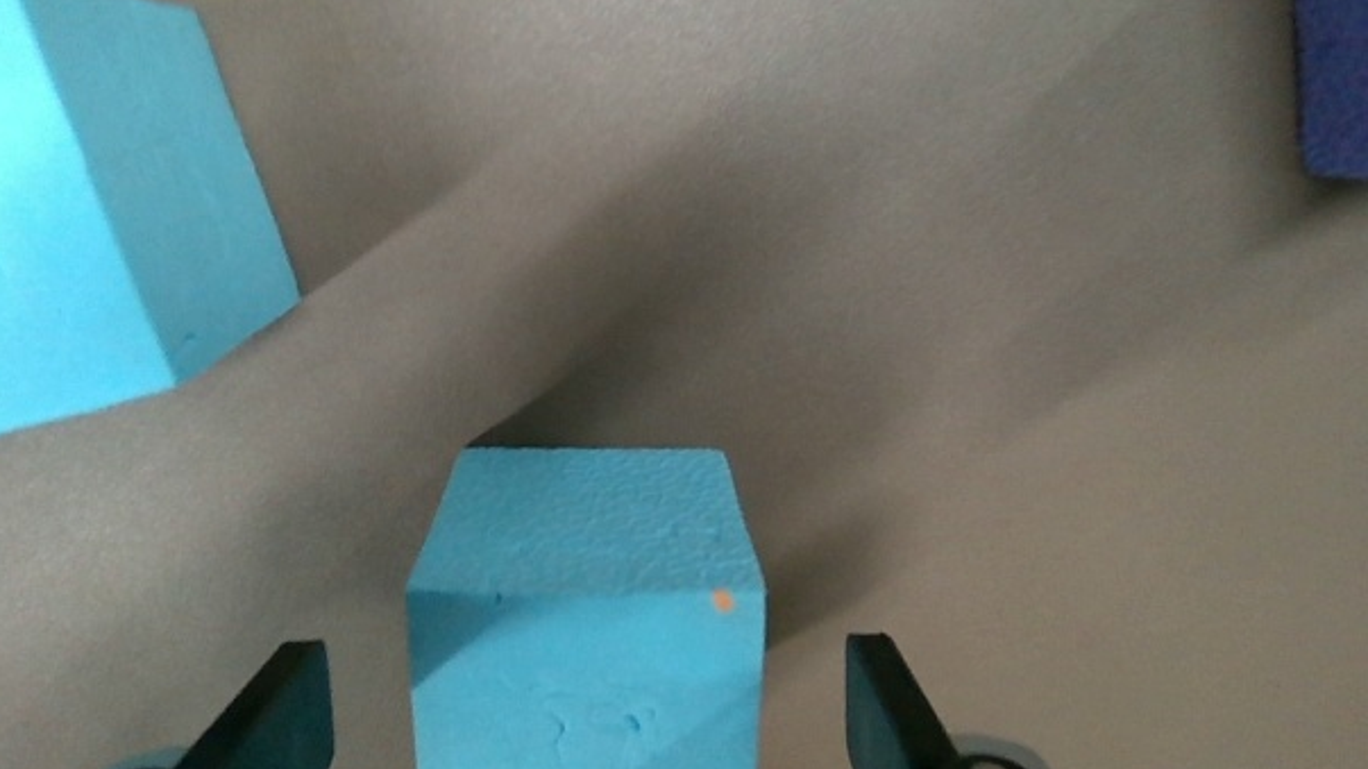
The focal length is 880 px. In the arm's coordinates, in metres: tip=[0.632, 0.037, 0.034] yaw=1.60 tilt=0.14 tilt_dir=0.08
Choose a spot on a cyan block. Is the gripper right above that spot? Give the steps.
Cyan block: pixel (584, 595)
Going straight down, the gripper lands at: (589, 647)
Offset right in the image ≈ 0.001 m
Offset up in the image ≈ 0.021 m
Image right, in the arm's axes = (cos(yaw), sin(yaw)) = (cos(1.60), sin(1.60)) = (-0.029, 1.000)
Image up, in the arm's axes = (-sin(yaw), cos(yaw)) = (-1.000, -0.029)
Move = offset right · image right + offset up · image up = 0.001 · (-0.029, 1.000) + 0.021 · (-1.000, -0.029) = (-0.021, 0.000) m
New position = tip + move = (0.632, 0.037) + (-0.021, 0.000) = (0.611, 0.037) m
Length of the move = √((-0.021)² + 0.000²) = 0.021 m
Lined up (within 0.02 m)? 0.021 ≥ 0.02, so no
